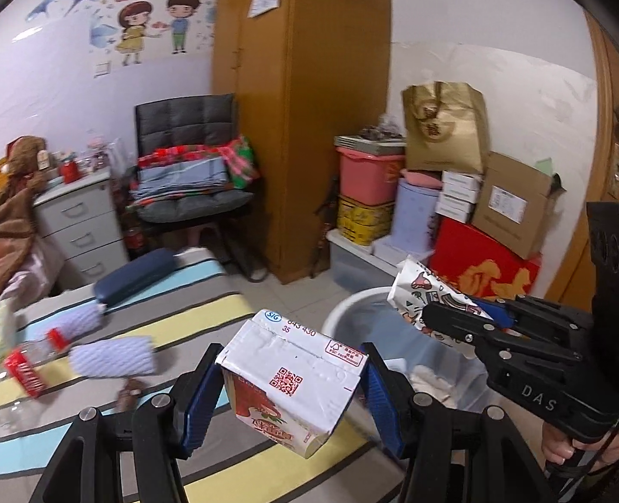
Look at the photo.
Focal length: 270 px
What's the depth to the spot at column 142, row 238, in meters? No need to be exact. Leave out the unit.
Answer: 1.11
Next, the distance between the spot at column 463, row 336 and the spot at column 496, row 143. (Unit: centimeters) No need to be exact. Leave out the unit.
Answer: 93
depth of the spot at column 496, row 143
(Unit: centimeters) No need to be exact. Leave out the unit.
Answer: 71
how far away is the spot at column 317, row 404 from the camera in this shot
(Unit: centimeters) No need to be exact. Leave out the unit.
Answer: 8
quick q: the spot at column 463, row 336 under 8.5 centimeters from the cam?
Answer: Nope.
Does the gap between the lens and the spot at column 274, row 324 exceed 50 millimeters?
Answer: Yep.
